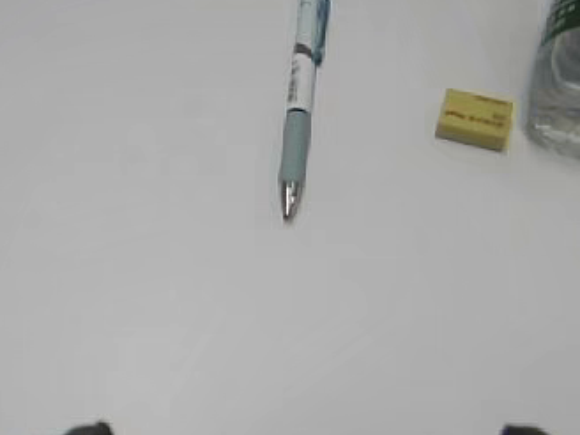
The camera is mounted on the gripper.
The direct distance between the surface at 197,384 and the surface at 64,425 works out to 5.4 cm.
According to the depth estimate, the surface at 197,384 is 34.8 cm from the camera.
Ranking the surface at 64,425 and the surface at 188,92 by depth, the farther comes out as the surface at 188,92.
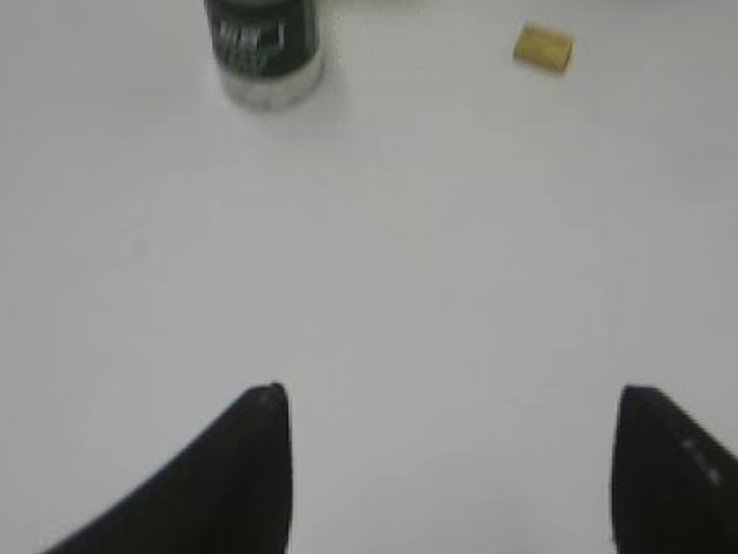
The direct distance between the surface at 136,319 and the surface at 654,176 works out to 27.8 cm.
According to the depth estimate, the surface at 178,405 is 37.4 cm from the camera.
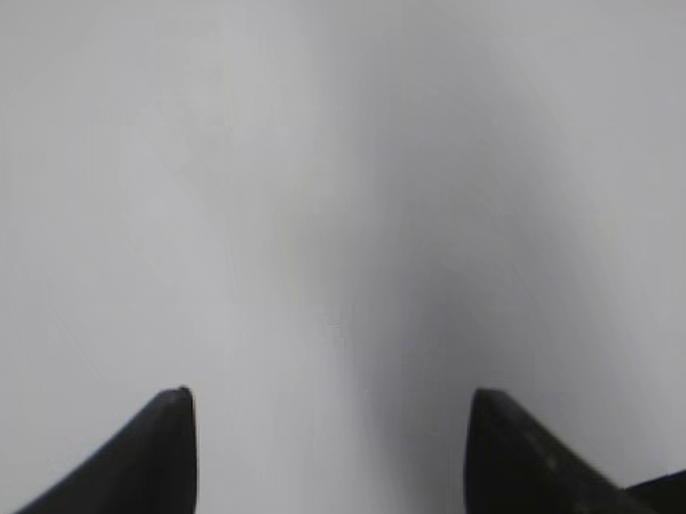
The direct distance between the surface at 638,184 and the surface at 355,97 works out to 11.4 cm.
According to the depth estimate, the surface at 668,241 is 27.3 cm from the camera.
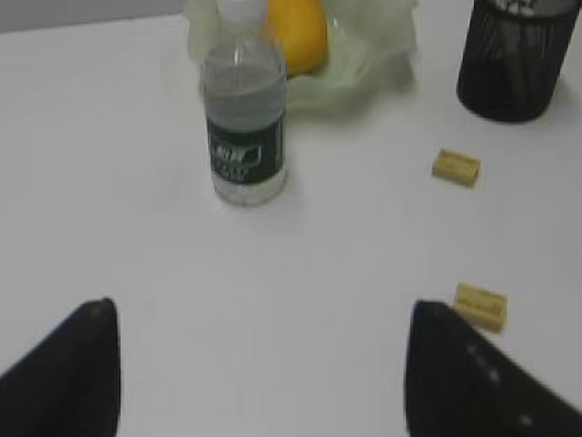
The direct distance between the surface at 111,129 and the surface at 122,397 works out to 25.4 cm.
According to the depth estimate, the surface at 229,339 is 44.7 cm from the camera.
